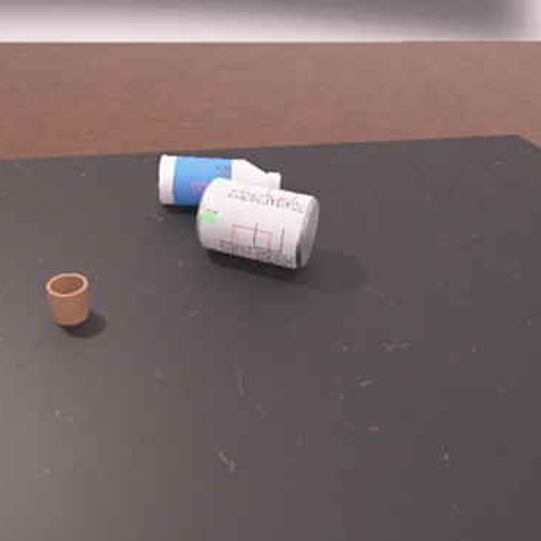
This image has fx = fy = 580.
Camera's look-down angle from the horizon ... 34°
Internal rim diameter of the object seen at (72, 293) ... 29 mm
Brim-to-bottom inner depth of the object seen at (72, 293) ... 30 mm
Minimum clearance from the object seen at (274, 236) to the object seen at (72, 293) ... 128 mm
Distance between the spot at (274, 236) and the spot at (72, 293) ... 194 mm
